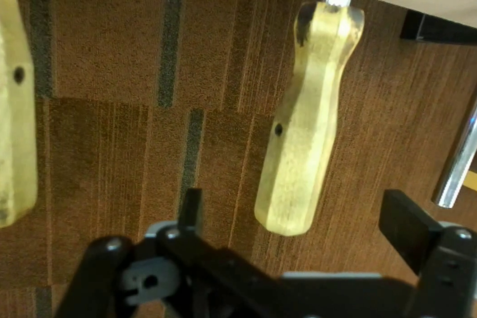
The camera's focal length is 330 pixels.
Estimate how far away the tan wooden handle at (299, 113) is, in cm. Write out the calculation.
True size ≈ 3.3 cm
Opposite edges: (277, 108), (337, 123)
Size in the image = √((337 − 277)² + (123 − 108)²) = 62 px
Distance from the camera = focal length × true size / size in the image = 330 × 3.3 / 62 = 17.6 cm
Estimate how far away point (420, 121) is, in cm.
124.5
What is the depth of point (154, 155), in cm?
97.8
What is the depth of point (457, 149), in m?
0.25
